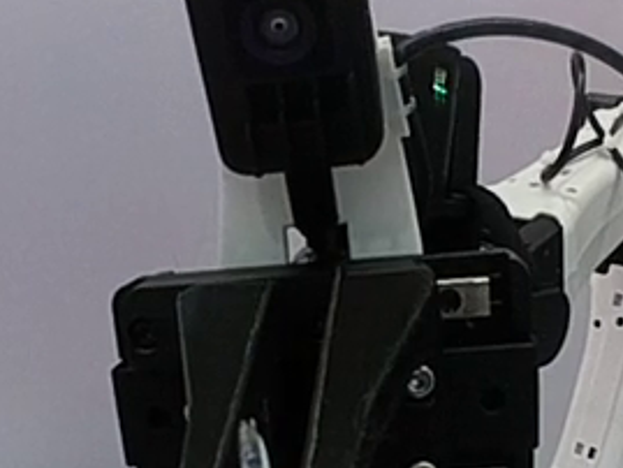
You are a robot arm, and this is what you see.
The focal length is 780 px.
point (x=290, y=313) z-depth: 6.7 inches
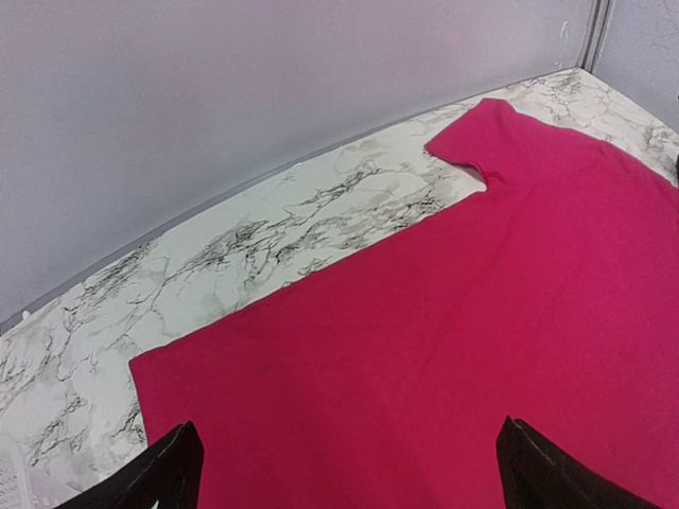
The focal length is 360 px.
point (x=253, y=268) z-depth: 13.7 inches
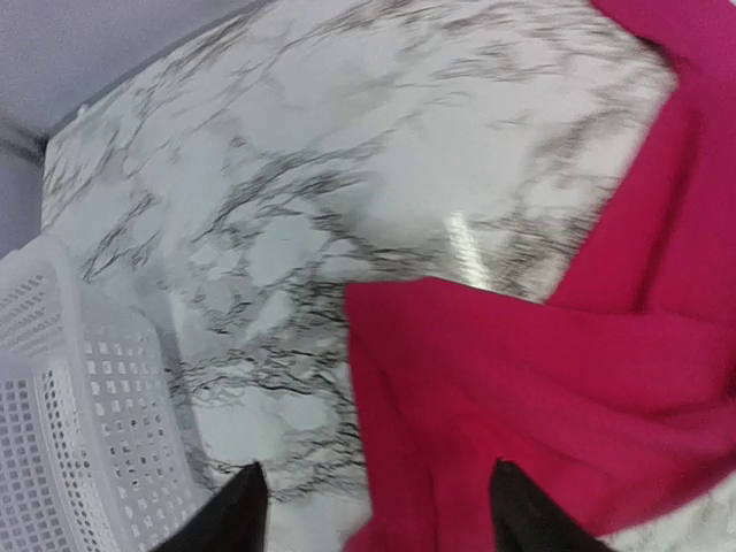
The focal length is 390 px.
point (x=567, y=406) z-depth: 7.5 inches
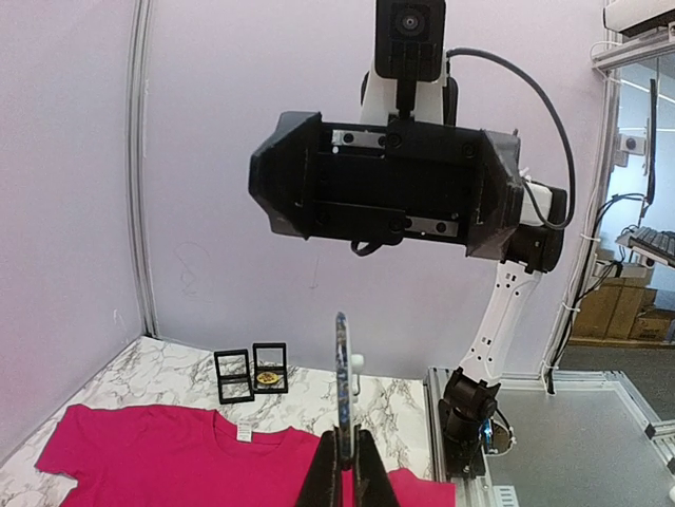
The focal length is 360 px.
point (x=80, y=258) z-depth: 23.7 inches
